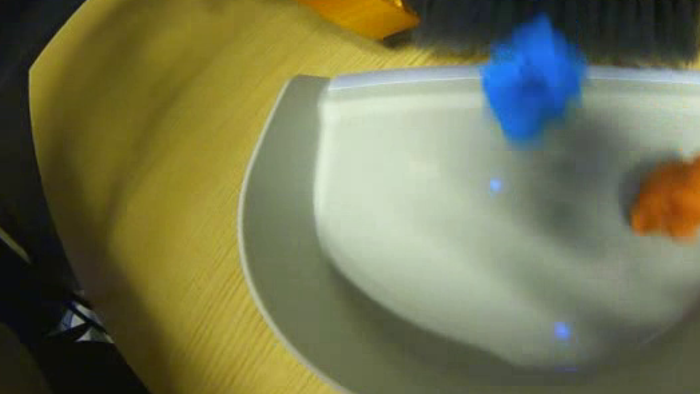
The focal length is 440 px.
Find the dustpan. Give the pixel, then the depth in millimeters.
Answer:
(535, 366), 136 millimeters

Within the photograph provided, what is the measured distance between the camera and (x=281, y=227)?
0.172 m

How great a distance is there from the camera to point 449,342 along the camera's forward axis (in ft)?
0.499

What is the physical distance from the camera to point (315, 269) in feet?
0.571

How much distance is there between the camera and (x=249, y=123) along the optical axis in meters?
0.259

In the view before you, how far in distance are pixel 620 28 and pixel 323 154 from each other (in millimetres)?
147

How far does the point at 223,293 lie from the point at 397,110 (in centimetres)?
14.3

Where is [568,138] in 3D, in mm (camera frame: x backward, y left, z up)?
(-154, -86, 28)

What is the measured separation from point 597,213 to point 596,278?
30 millimetres

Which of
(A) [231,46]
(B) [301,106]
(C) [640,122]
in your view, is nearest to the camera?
(C) [640,122]

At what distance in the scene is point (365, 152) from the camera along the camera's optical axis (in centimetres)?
19.0

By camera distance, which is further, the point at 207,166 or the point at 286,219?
the point at 207,166

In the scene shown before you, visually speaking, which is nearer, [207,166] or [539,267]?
[539,267]

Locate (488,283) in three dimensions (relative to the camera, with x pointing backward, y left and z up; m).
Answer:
(-0.154, -0.052, -0.038)

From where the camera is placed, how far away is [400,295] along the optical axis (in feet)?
0.547

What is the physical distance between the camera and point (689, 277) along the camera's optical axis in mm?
118

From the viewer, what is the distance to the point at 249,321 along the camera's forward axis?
21.6 centimetres

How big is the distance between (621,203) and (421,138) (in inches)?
3.52
